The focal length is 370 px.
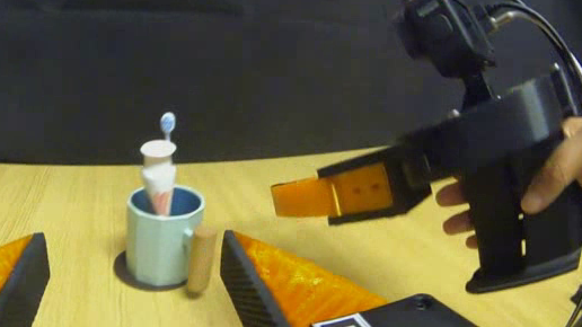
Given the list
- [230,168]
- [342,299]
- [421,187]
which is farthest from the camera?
[230,168]

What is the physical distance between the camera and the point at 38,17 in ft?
1.41

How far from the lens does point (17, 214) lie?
0.41 metres

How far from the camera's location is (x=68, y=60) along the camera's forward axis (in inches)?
19.37

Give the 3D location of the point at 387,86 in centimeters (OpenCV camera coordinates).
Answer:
(24.5, -19.2, 84.5)

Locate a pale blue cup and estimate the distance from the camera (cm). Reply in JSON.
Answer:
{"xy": [160, 241], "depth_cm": 34.0}

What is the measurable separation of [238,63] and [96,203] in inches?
14.89

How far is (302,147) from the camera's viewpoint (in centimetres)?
81.2

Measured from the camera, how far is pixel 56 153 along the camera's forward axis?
569 mm

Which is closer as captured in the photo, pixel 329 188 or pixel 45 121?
pixel 329 188

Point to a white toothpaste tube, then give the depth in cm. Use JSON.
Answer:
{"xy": [158, 173], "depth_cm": 32.3}

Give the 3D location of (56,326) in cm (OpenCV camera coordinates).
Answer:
(-20.1, 20.0, 27.3)

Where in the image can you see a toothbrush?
(168, 122)

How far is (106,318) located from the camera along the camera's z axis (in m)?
0.31

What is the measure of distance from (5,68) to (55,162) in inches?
9.13

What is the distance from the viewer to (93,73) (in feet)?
1.72

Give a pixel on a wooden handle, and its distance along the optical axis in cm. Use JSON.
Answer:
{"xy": [200, 259], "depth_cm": 34.0}

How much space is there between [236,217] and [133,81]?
1.044ft

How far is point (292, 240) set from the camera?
20.31 inches

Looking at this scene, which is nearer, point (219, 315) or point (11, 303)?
point (11, 303)

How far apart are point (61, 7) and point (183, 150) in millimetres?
383
